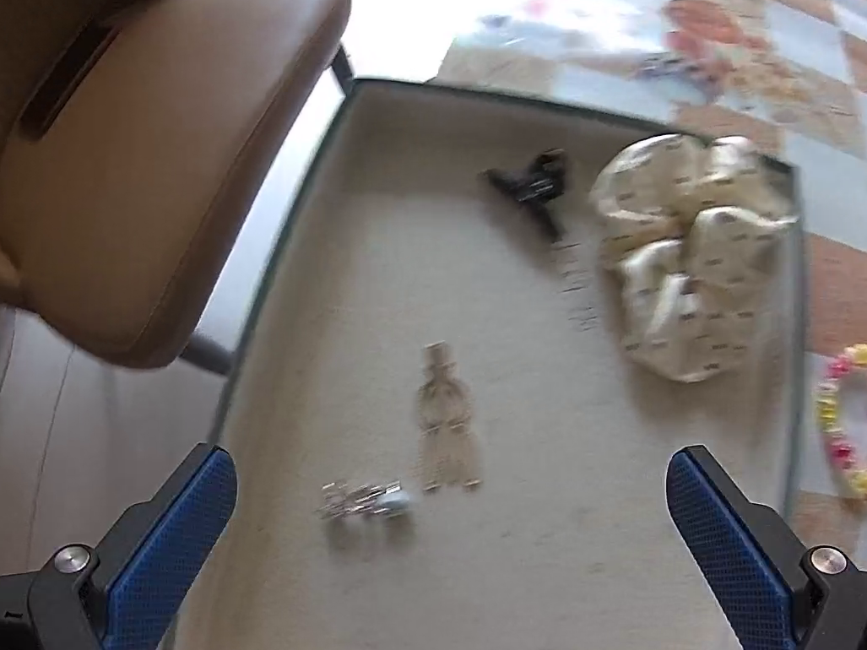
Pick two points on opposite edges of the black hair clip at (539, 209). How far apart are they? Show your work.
Real size ≈ 3.3 cm
Opposite edges: (525, 166), (549, 239)
Size in pixels = sqrt((549 - 525)^2 + (239 - 166)^2) = 77 px
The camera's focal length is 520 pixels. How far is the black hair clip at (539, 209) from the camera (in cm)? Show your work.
Depth = focal length * real size / size in pixels = 520 * 3.3 / 77 = 22.3 cm
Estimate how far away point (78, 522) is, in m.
0.745
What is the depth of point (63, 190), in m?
0.426
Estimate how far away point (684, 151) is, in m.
0.189
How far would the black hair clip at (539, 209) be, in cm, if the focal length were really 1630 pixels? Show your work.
Depth = focal length * real size / size in pixels = 1630 * 3.3 / 77 = 69.9 cm
